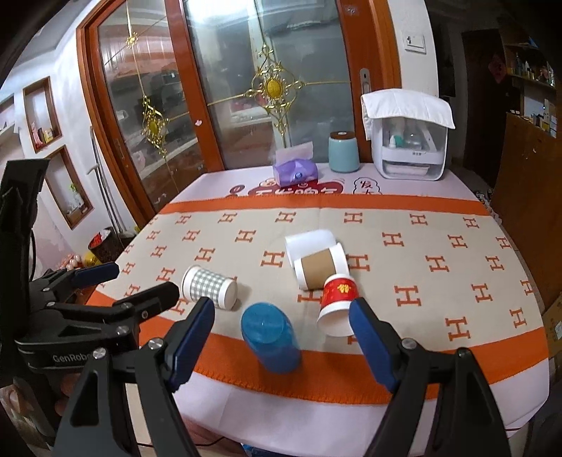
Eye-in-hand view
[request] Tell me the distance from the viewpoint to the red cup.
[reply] 27.0 centimetres
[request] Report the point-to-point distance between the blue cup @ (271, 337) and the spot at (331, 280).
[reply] 14.2 centimetres
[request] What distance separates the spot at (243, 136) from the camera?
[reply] 84.0 centimetres
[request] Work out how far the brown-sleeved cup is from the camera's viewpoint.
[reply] 33.6 centimetres
